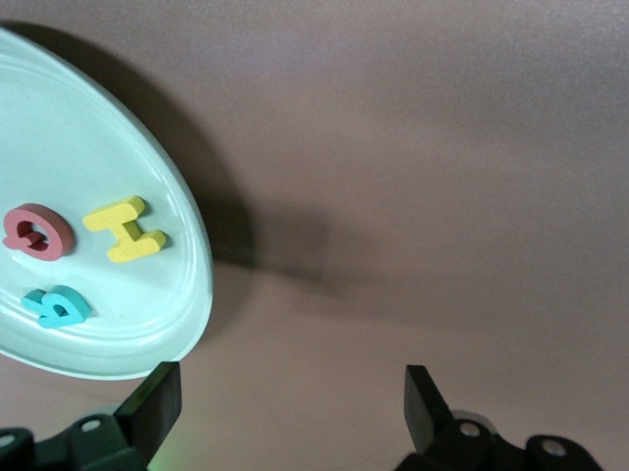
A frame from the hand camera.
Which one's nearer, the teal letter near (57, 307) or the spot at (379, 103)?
The spot at (379, 103).
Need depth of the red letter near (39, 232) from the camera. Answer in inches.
8.1 in.
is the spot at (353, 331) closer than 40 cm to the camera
yes
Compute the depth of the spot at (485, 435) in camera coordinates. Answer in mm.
102 mm.
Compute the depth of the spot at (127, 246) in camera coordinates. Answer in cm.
Looks like 19.3 cm.
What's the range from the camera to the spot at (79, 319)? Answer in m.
Looks like 0.231 m.
